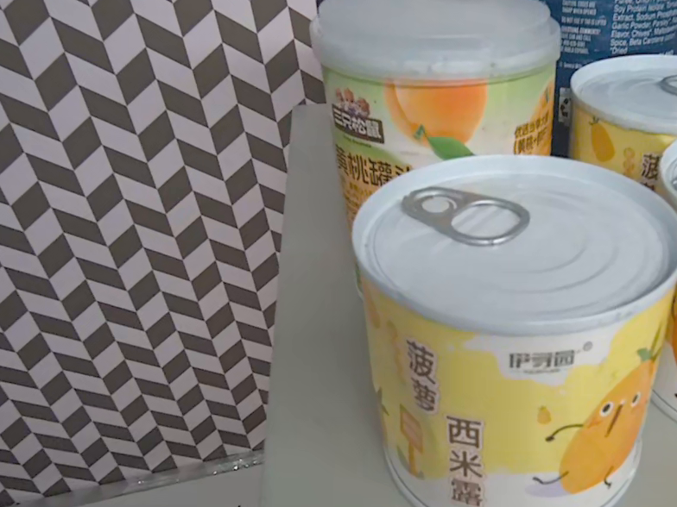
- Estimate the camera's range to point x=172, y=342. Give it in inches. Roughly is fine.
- Depth: 24 in.
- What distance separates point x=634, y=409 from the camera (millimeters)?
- Around 117 mm.
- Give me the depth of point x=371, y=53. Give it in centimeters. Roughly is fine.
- That's 17 cm.
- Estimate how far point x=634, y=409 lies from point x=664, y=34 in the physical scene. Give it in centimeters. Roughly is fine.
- Estimated: 18 cm.
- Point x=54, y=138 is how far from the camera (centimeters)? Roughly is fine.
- Estimated at 53 cm.
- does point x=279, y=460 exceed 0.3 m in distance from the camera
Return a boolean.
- false
